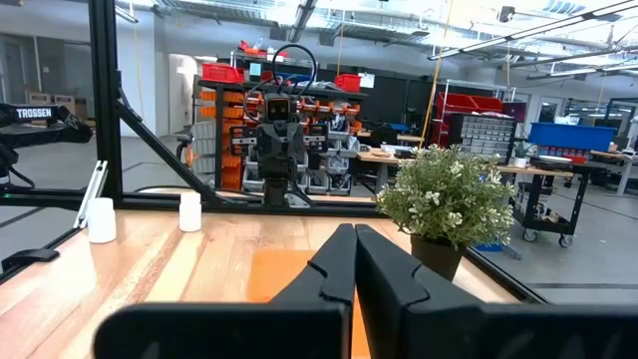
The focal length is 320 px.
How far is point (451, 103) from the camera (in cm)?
434.1
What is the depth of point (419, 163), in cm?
47.6
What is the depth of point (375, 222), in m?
0.781
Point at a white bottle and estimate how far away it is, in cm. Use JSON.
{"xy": [189, 198], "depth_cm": 61.9}
